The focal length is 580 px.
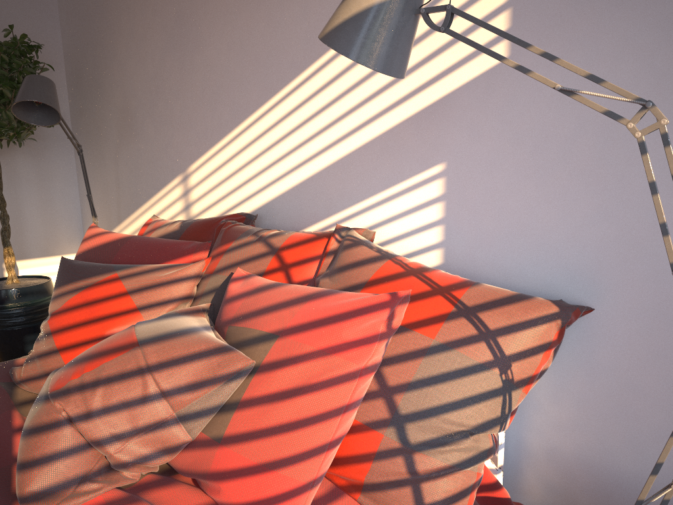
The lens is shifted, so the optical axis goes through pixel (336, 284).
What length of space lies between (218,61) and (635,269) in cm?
189

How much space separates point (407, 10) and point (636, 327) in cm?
90

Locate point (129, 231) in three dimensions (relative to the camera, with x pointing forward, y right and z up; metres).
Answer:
(3.46, -1.23, 0.32)

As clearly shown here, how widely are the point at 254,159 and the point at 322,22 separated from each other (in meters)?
0.64

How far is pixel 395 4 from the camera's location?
3.53ft

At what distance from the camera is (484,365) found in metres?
1.36

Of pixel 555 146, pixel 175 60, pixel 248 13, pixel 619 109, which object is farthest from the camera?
pixel 175 60

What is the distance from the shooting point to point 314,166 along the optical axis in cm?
215

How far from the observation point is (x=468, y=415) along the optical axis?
1.33 m

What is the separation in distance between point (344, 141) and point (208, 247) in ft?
2.07

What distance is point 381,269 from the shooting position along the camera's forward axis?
1599 mm

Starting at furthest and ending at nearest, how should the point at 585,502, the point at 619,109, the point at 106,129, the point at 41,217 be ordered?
the point at 41,217 → the point at 106,129 → the point at 585,502 → the point at 619,109

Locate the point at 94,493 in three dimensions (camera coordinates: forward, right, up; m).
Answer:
(1.27, -0.53, -0.46)

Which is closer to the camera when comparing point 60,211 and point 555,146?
point 555,146

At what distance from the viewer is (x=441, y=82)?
168 cm

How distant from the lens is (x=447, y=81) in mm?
1666

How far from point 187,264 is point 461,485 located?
1.23 metres

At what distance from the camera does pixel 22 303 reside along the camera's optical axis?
3.31 m

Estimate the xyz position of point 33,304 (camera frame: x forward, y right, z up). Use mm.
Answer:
(3355, -1745, -113)

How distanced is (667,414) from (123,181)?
119 inches

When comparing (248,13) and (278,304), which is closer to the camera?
(278,304)

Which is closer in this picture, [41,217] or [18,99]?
[18,99]

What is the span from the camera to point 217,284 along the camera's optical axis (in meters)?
1.98
